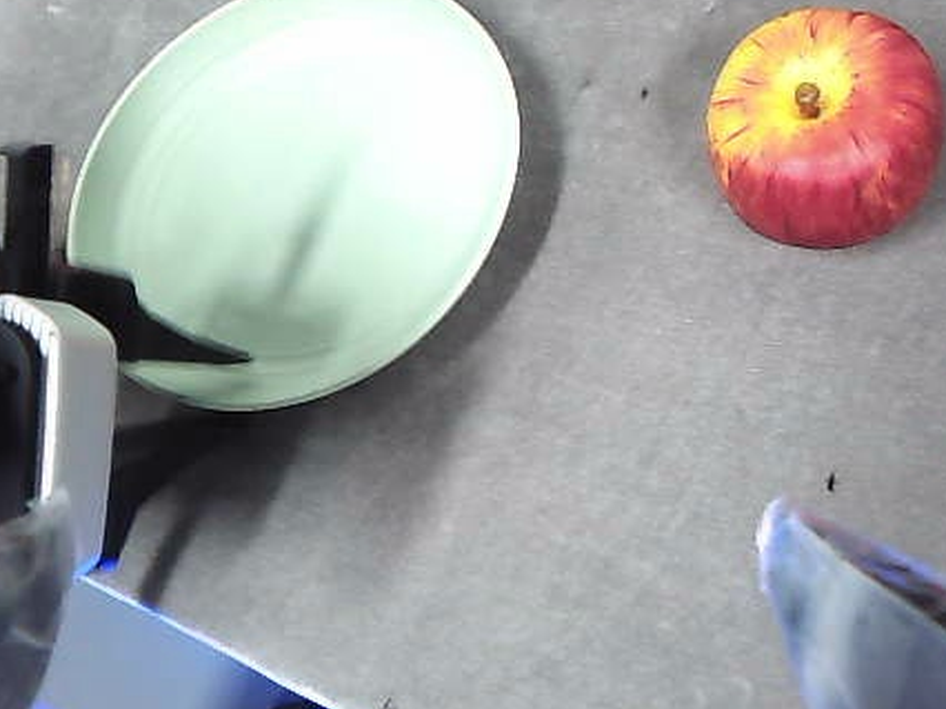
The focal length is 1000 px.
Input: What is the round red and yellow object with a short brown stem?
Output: An apple
Input: Estimate how far the green plate at x=343, y=143 sits to the left or right of the gripper tips. Report lengths in cm.
Output: 3.5 centimeters left.
Input: how much further forward from fingertips to the green plate at x=343, y=143
Report lengths in cm.
Output: 31.7 centimeters.
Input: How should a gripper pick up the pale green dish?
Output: Grip it gently by the rim and keep it level while lifting.
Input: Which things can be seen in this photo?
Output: A red and yellow apple, a pale green dish, a gray surface, and parts of some black, white and translucent equipment at the edges are in view.
